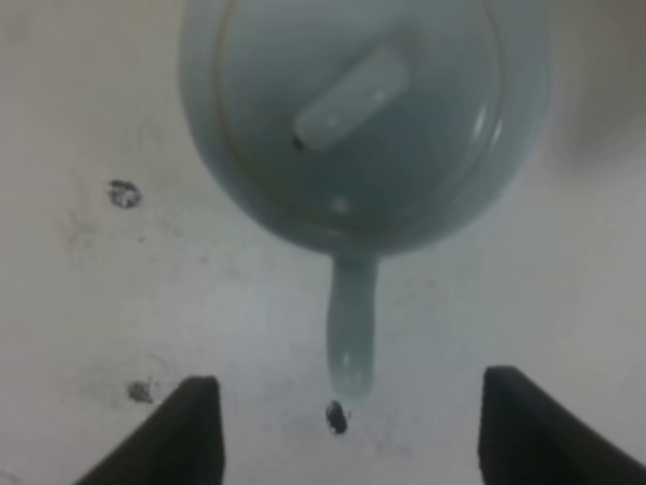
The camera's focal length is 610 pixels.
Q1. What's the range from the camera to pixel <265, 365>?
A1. From the viewpoint of this photo, pixel <265, 365> is 20.8 centimetres away.

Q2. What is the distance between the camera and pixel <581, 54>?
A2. The distance from the camera to pixel <581, 54> is 16.4 centimetres.

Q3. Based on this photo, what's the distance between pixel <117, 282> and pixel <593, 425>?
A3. The actual distance between pixel <117, 282> and pixel <593, 425> is close to 16.2 centimetres.

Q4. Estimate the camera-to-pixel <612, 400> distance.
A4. The depth of pixel <612, 400> is 19.9 centimetres.

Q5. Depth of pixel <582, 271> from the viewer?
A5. Pixel <582, 271> is at a depth of 18.5 centimetres.

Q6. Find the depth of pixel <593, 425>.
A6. The depth of pixel <593, 425> is 20.3 centimetres.

